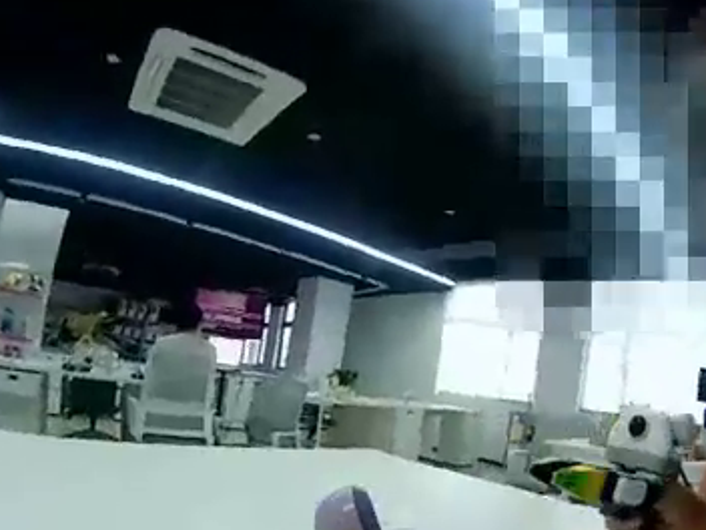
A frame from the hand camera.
is point x=396, y=195 nearer to camera compared to point x=354, y=466
1: Yes 2: No
2: No
Based on this photo, what's the distance between point x=430, y=454 and point x=458, y=183?
1: 1.45m 2: 0.69m 3: 3.05m
3: 3.05m
How far does point x=354, y=466 sit from point x=396, y=195?
1: 0.85m 2: 3.10m 3: 1.63m 4: 0.45m
2: 3.10m
